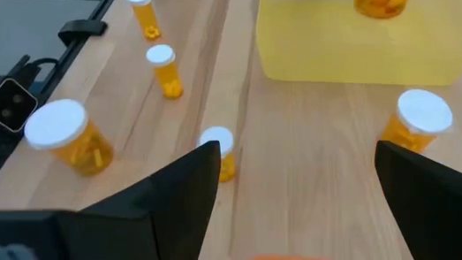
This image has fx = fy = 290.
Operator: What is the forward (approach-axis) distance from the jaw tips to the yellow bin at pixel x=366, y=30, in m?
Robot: about 0.322 metres
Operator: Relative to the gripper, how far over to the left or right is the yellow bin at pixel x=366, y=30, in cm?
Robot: 12.6 centimetres right
